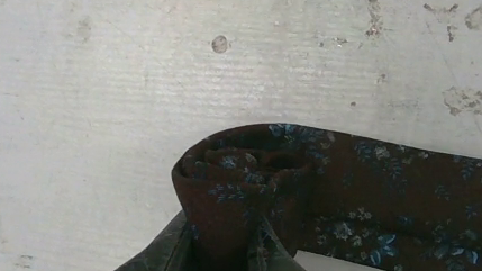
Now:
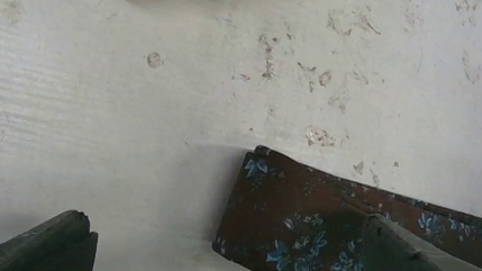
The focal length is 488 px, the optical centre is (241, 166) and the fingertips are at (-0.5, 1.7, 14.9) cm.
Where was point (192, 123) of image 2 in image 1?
[272, 106]
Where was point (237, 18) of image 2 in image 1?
out of view
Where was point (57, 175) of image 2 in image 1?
[134, 170]
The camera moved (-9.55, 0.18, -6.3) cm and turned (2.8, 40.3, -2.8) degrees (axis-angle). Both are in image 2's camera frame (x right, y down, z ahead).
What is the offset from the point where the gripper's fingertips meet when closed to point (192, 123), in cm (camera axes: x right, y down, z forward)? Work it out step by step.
Match in image 1: (272, 106)
Lens distortion: small
With the camera's turn undone = (272, 106) rotated by (-2.8, -40.3, 2.8) degrees = (-118, 112)
Disparity in x = -118 - 192 = -310 px
Pixels from centre = -118 - 241 = -359 px
Depth = (focal length * move right - pixels from centre * move ahead) / disparity = (488 * (-9.55) - (-359) * (-6.3)) / (-310) = (-4660.4 - 2261.7) / (-310) = -6922.1 / (-310) = 22.3 cm
Right of the camera = (x - centre x) * depth / focal length = (192 - 241) * 22.3 / 488 = -2.2 cm
Down from the camera = (y - centre y) * depth / focal length = (123 - 166) * 22.3 / 488 = -2.0 cm
Offset = (right, down, depth) - fingertips = (-2.2, -2.0, 22.3) - (-0.5, 1.7, 14.9) = (-1.7, -3.7, 7.4) cm
Between the fingers? no
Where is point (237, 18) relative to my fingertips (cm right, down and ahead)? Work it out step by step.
Match in image 1: out of view, so can't triangulate
Depth by eye ~ 23.4 cm
Right of the camera = (x - centre x) * depth / focal length = (237 - 241) * 23.4 / 488 = -0.2 cm
Down from the camera = (y - centre y) * depth / focal length = (18 - 166) * 23.4 / 488 = -7.1 cm
Offset = (right, down, depth) - fingertips = (-0.2, -7.1, 23.4) - (-0.5, 1.7, 14.9) = (0.3, -8.8, 8.5) cm
Between the fingers? no
